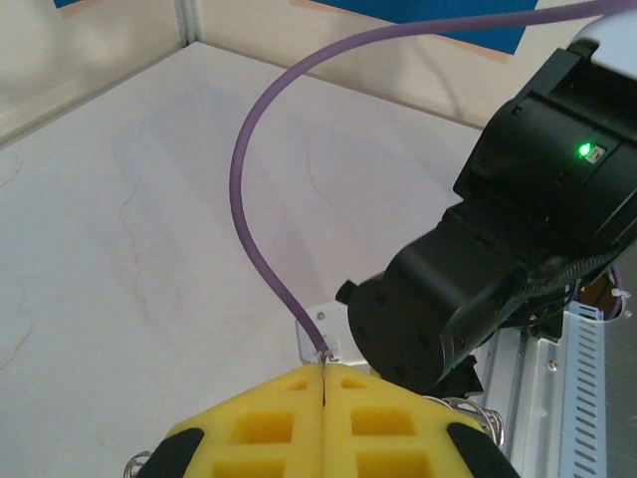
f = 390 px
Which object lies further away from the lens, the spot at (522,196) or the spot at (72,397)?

the spot at (72,397)

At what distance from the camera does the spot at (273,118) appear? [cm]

approx. 68 centimeters

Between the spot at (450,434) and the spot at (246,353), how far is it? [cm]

approx. 36 centimeters

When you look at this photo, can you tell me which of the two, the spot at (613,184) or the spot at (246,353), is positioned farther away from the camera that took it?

the spot at (246,353)

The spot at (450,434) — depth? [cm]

approx. 6 centimeters

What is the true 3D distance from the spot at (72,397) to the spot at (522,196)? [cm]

approx. 40 centimeters

